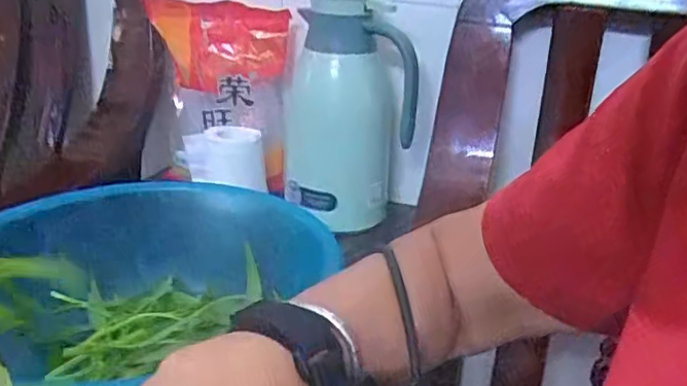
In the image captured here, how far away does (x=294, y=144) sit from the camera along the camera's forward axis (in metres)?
0.881

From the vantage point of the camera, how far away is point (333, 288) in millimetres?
339

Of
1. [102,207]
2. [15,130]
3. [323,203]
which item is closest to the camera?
[102,207]

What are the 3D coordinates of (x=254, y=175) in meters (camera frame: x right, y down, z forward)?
(-0.135, -0.027, 0.944)

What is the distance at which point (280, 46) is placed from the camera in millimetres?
876

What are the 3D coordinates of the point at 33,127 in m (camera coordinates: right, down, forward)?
(-0.476, -0.101, 0.966)

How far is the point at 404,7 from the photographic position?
2.625 feet

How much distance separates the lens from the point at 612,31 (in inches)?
27.59

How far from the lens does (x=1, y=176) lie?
1.102 m

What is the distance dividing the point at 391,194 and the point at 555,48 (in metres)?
0.293

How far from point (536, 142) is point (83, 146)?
0.692 metres

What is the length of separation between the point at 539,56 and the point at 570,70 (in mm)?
40

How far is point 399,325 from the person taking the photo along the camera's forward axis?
332 mm

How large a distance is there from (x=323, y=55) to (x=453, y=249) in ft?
1.533

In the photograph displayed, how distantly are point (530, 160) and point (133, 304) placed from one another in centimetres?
48.0

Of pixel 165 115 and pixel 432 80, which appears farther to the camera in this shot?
pixel 165 115

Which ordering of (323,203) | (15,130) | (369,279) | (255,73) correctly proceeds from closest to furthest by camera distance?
(369,279), (323,203), (255,73), (15,130)

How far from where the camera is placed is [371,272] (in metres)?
0.352

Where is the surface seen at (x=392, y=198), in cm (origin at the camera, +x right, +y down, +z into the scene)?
(7.0, 0.7, 87.3)

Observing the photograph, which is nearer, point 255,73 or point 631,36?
point 631,36

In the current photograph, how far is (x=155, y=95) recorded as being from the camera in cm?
88.6

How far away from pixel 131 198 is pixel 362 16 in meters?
0.339
